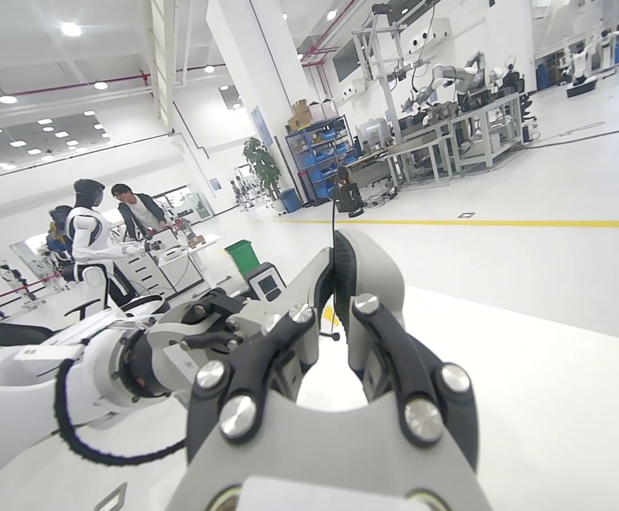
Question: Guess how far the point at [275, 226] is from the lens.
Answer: 4.761 m

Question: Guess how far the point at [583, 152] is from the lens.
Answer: 2.304 m

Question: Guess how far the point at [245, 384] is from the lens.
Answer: 0.068 m

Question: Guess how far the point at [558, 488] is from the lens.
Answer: 0.196 m

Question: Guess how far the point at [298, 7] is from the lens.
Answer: 4.637 m

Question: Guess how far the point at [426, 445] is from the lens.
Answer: 0.052 m

